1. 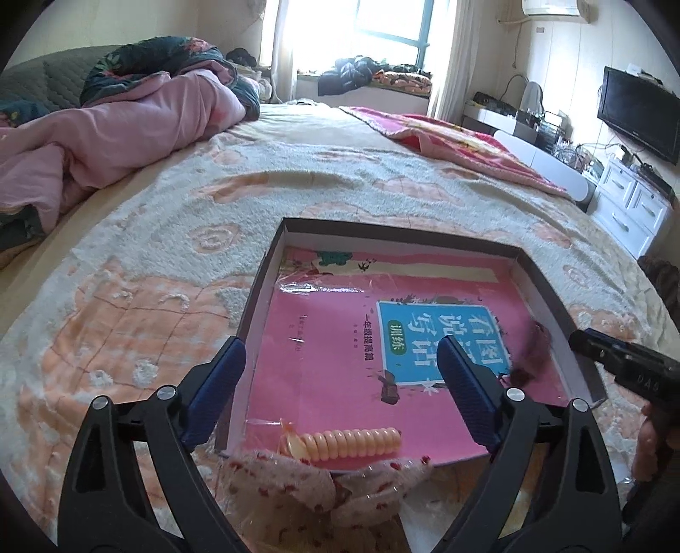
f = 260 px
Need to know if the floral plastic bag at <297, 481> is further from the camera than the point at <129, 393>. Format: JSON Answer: {"estimate": false}
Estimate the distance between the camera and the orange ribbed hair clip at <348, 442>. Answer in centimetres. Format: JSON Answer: {"estimate_cm": 12.4}
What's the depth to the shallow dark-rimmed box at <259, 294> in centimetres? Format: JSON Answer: {"estimate_cm": 19.2}
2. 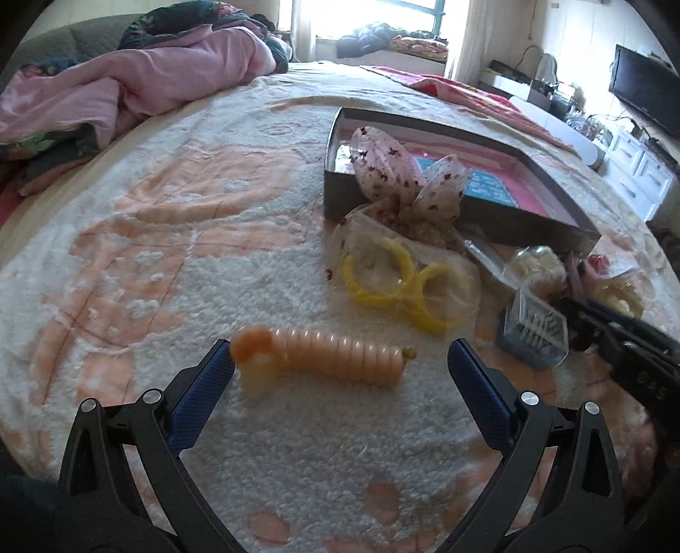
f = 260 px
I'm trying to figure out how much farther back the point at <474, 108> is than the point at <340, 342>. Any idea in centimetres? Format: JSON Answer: {"estimate_cm": 51.6}
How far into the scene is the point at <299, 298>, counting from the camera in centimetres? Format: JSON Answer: {"estimate_cm": 13.9}
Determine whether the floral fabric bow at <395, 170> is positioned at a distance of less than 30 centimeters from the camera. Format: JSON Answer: {"estimate": true}
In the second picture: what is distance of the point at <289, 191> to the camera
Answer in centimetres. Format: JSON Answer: {"estimate_cm": 21.8}
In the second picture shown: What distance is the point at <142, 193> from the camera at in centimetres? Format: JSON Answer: {"estimate_cm": 21.5}
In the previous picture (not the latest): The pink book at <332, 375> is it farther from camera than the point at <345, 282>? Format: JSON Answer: {"estimate": false}
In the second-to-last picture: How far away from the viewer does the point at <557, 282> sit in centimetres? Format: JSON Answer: {"estimate_cm": 29.7}
